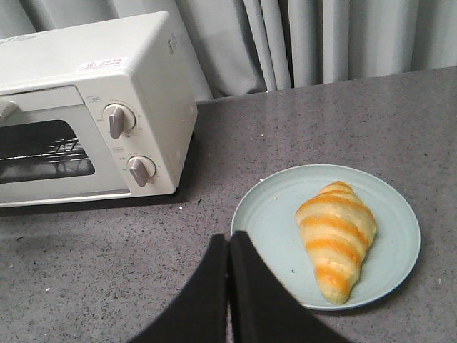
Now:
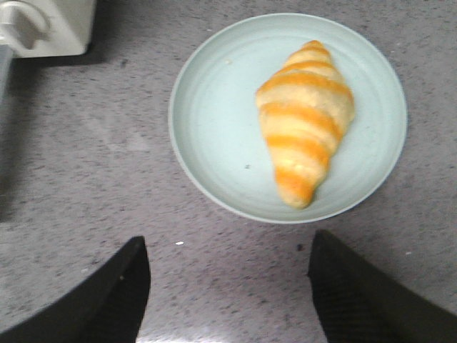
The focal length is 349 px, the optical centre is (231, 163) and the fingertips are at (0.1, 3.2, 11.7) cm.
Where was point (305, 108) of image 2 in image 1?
[333, 218]
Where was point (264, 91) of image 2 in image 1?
[301, 210]
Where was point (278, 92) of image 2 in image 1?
[311, 209]
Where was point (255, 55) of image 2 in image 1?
[295, 192]
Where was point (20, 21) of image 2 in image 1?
[140, 167]
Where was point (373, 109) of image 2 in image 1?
[394, 228]
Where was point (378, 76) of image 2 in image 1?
[393, 203]
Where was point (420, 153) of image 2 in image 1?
[443, 261]
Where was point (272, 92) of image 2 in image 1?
[307, 209]
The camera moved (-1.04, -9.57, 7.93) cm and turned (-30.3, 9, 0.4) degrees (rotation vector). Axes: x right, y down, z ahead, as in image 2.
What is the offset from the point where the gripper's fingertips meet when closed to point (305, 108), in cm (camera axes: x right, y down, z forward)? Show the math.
Match in image 1: (333, 218)
Lens distortion: small
With the camera's turn undone = (333, 218) rotated by (30.3, -9, -0.4) degrees = (278, 27)
Parallax in y = 27 − 108 = -81 px
Pixels from centre = 27 − 163 = -136 px
Depth = (focal length × move down − pixels from centre × move ahead) / parallax = (349 × (-9.57) − (-136) × 7.93) / (-81) = (-3339.93 − (-1078.48)) / (-81) = -2261.45 / (-81) = 27.9 cm
Right of the camera = (x − centre x) × depth / focal length = (305 − 231) × 27.9 / 349 = 5.9 cm
Down from the camera = (y − centre y) × depth / focal length = (108 − 163) × 27.9 / 349 = -4.4 cm
From the fingertips = (right, down, depth) − fingertips = (5.9, -4.4, 27.9) − (0.1, 3.2, 11.7) = (5.8, -7.6, 16.2) cm
Between the fingers? no
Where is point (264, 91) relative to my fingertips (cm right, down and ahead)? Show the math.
Match in image 1: (301, 210)
Lens distortion: small
With the camera's turn undone = (301, 210) rotated by (30.3, -9, -0.4) degrees = (247, 18)
Parallax in y = 18 − 91 = -73 px
Pixels from centre = 18 − 163 = -145 px
Depth = (focal length × move down − pixels from centre × move ahead) / parallax = (349 × (-9.57) − (-145) × 7.93) / (-73) = (-3339.93 − (-1149.85)) / (-73) = -2190.08 / (-73) = 30.0 cm
Right of the camera = (x − centre x) × depth / focal length = (264 − 231) × 30.0 / 349 = 2.8 cm
Down from the camera = (y − centre y) × depth / focal length = (91 − 163) × 30.0 / 349 = -6.2 cm
From the fingertips = (right, down, depth) − fingertips = (2.8, -6.2, 30.0) − (0.1, 3.2, 11.7) = (2.7, -9.4, 18.3) cm
Between the fingers? no
